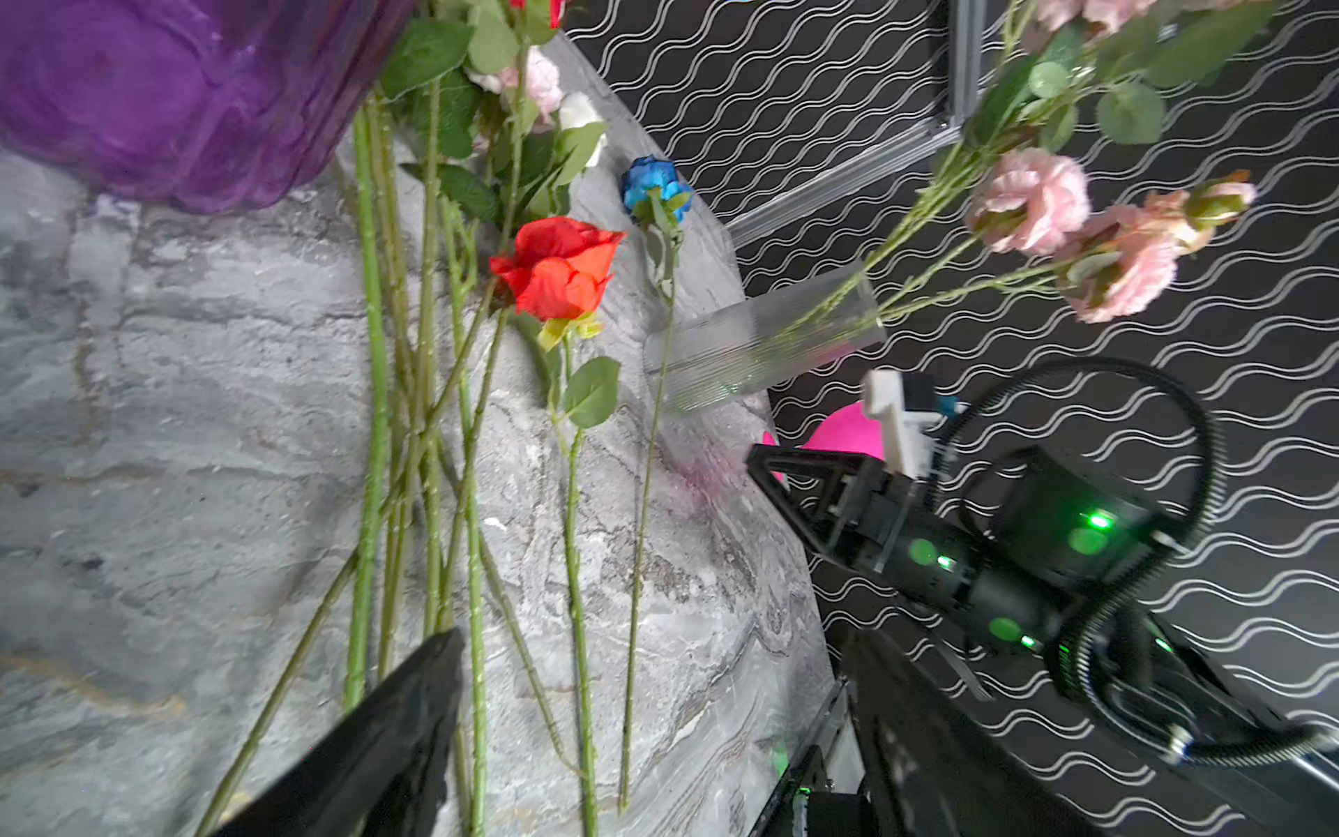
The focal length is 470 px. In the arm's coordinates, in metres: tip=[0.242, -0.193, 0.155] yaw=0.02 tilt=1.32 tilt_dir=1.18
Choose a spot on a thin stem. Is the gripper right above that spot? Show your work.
Thin stem: at (230, 782)
Where the gripper would land: (288, 702)
Offset right in the picture: about -0.008 m
Offset up in the picture: about -0.019 m
Picture right, in the arm's axes = (cos(yaw), sin(yaw)) = (cos(0.02), sin(0.02)) = (1.000, 0.020)
Picture up, in the arm's axes = (-sin(yaw), cos(yaw)) = (-0.020, 1.000)
Move = offset right * picture right + offset up * picture up = -0.008 * (1.000, 0.020) + (-0.019) * (-0.020, 1.000) = (-0.008, -0.019) m
Target = tip + move = (0.242, -0.193) + (-0.008, -0.019) = (0.234, -0.212) m
Length of the move = sqrt((-0.008)^2 + (-0.019)^2) = 0.021 m
Lined up (within 0.02 m)? 0.021 >= 0.02, so no
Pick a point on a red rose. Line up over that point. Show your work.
Red rose: at (555, 274)
Where the gripper would land: (288, 702)
Offset right in the picture: about 0.025 m
Offset up in the picture: about 0.182 m
Picture right, in the arm's axes = (cos(yaw), sin(yaw)) = (cos(0.02), sin(0.02)) = (1.000, 0.020)
Picture up, in the arm's axes = (-sin(yaw), cos(yaw)) = (-0.020, 1.000)
Move = offset right * picture right + offset up * picture up = 0.025 * (1.000, 0.020) + 0.182 * (-0.020, 1.000) = (0.021, 0.182) m
Target = tip + move = (0.242, -0.193) + (0.021, 0.182) = (0.263, -0.011) m
Length of the move = sqrt(0.021^2 + 0.182^2) = 0.183 m
Lined up already (within 0.02 m)? 0.183 >= 0.02, so no
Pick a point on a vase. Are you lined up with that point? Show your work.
Vase: at (792, 329)
Where the gripper would land: (288, 702)
Offset right in the picture: about 0.218 m
Offset up in the picture: about 0.257 m
Picture right, in the arm's axes = (cos(yaw), sin(yaw)) = (cos(0.02), sin(0.02)) = (1.000, 0.020)
Picture up, in the arm's axes = (-sin(yaw), cos(yaw)) = (-0.020, 1.000)
Move = offset right * picture right + offset up * picture up = 0.218 * (1.000, 0.020) + 0.257 * (-0.020, 1.000) = (0.213, 0.261) m
Target = tip + move = (0.242, -0.193) + (0.213, 0.261) = (0.455, 0.068) m
Length of the move = sqrt(0.213^2 + 0.261^2) = 0.337 m
Lined up (within 0.02 m)? 0.337 >= 0.02, so no
